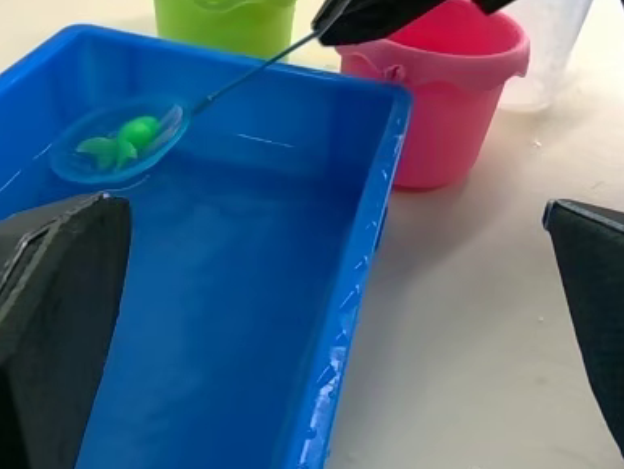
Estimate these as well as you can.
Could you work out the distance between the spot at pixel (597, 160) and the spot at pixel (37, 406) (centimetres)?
They're about 42.0 cm apart.
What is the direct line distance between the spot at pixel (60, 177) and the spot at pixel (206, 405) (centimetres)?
roughly 14.4 cm
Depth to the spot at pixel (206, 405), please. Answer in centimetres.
The camera is 24.4 cm from the spot at pixel (206, 405).
